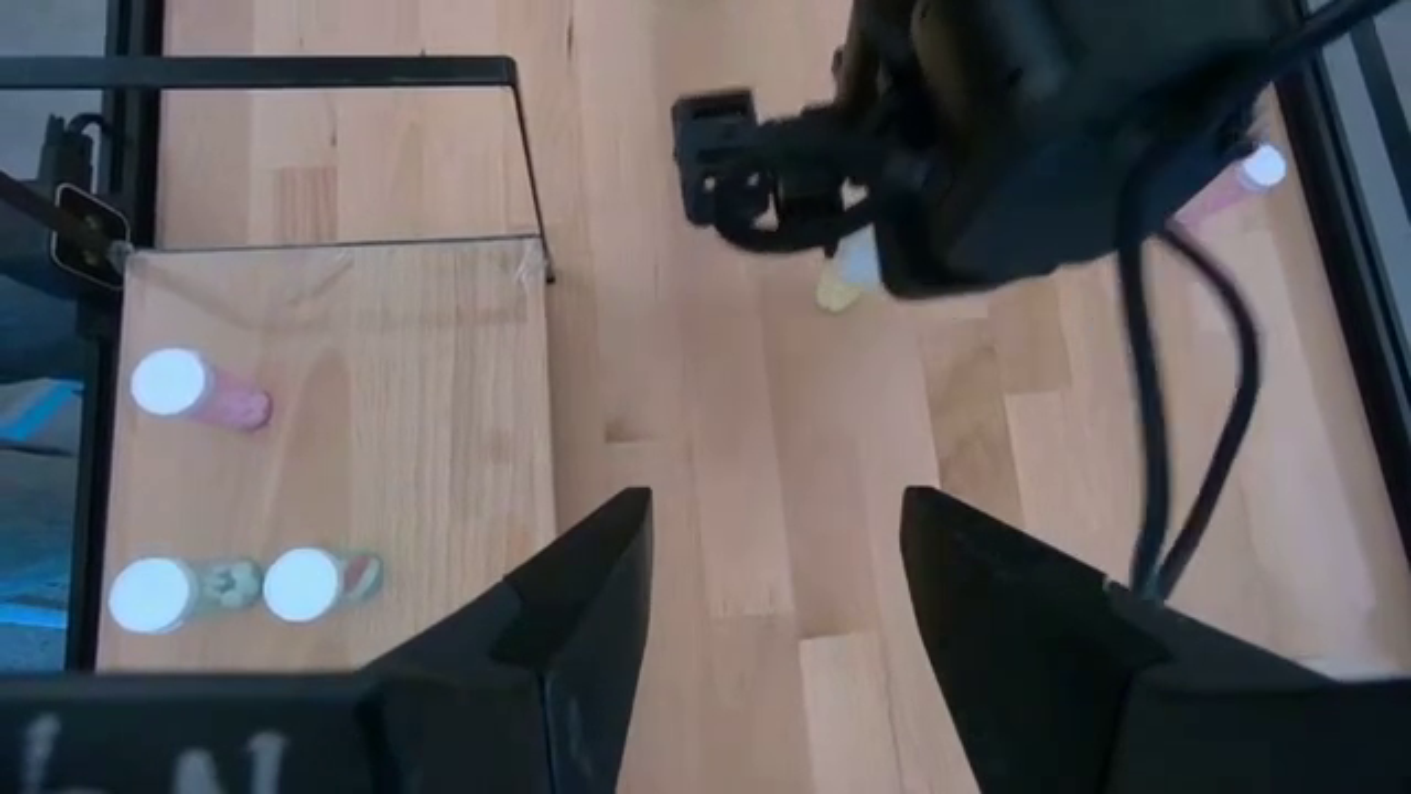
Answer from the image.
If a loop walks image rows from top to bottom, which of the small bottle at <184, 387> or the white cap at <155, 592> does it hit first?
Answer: the small bottle
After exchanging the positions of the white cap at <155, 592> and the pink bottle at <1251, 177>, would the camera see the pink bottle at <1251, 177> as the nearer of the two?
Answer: yes
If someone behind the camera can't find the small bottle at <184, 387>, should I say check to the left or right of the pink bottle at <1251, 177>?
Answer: left
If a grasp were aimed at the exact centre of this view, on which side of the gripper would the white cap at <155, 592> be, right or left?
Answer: left
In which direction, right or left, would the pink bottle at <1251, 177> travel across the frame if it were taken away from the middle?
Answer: right
